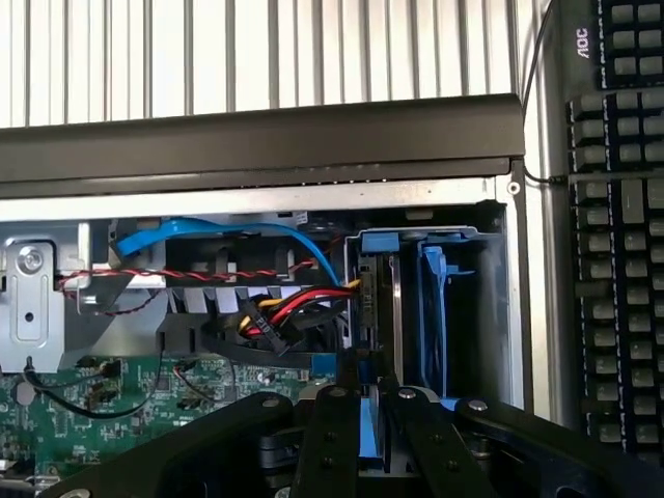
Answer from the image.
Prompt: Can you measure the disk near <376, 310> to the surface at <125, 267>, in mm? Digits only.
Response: 141

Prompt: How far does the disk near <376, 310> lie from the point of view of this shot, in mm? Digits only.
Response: 188

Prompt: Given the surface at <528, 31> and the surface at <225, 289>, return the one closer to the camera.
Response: surface at <225, 289>

